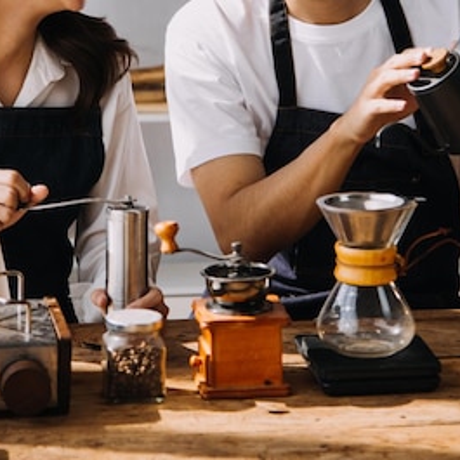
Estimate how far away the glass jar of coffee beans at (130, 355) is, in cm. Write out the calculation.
Edge pixels: (134, 308), (134, 402)
True span: about 12.1 cm
Apparent span = 402 - 308 = 94 px
Focal length: about 1450 px
Distance = focal length * true span / apparent span = 1450 * 12.1 / 94 = 186.6 cm
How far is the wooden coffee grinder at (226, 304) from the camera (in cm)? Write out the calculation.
Edge pixels: (173, 221), (223, 399)
True span: about 24.2 cm
Apparent span = sqrt((223 - 173)^2 + (399 - 221)^2) = 185 px
Distance = focal length * true span / apparent span = 1450 * 24.2 / 185 = 189.7 cm
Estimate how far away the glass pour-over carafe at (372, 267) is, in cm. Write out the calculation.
Edge pixels: (367, 192), (367, 358)
True span: about 22.4 cm
Apparent span = 358 - 192 = 166 px
Distance = focal length * true span / apparent span = 1450 * 22.4 / 166 = 195.7 cm
